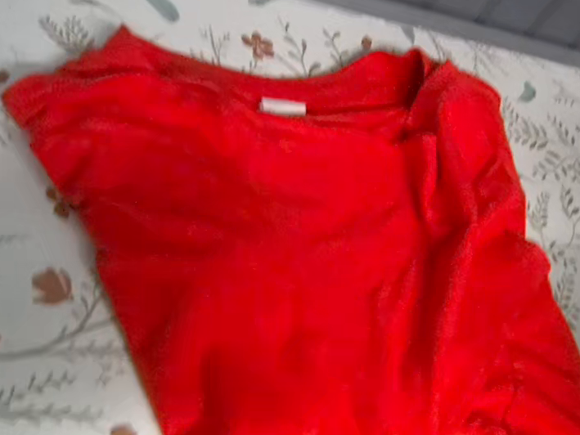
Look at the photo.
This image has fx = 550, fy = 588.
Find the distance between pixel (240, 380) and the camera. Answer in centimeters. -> 23.8 cm
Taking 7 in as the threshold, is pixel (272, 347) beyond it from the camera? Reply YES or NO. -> YES
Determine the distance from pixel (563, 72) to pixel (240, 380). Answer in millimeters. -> 381 mm
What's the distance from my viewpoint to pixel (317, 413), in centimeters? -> 24.2 cm
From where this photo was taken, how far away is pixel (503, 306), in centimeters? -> 30.3 cm
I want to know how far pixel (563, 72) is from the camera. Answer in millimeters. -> 460 mm
